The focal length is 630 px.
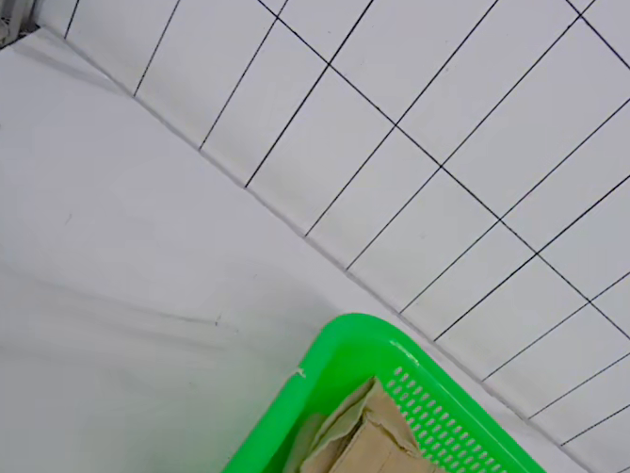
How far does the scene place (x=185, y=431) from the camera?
17.07 inches

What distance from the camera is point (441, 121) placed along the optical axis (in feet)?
1.852

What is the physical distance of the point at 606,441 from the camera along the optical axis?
0.732 meters

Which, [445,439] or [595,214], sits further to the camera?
[595,214]

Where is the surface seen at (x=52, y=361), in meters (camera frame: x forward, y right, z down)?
(0.403, -0.174, 0.079)

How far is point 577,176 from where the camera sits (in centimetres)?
56.4

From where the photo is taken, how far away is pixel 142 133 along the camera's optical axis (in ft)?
2.006

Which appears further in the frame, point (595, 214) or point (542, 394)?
point (542, 394)

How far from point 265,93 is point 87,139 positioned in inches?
6.33

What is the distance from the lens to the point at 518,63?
0.528 meters

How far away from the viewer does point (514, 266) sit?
0.621 m

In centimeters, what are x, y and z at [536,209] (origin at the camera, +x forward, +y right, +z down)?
(58.6, 19.5, -1.6)

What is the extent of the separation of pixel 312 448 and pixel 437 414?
10.9cm

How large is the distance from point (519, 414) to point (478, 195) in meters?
0.280

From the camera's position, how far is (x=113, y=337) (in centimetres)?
44.6

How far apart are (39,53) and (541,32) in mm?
420

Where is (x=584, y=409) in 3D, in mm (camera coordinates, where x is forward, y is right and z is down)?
(708, 303, 187)

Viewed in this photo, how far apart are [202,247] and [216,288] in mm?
42

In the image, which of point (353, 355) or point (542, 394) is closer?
point (353, 355)

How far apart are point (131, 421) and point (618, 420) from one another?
56.0 cm

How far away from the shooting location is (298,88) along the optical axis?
58.6 cm

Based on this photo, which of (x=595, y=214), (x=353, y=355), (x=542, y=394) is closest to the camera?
(x=353, y=355)

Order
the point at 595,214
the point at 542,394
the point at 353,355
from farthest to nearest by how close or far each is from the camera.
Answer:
1. the point at 542,394
2. the point at 595,214
3. the point at 353,355
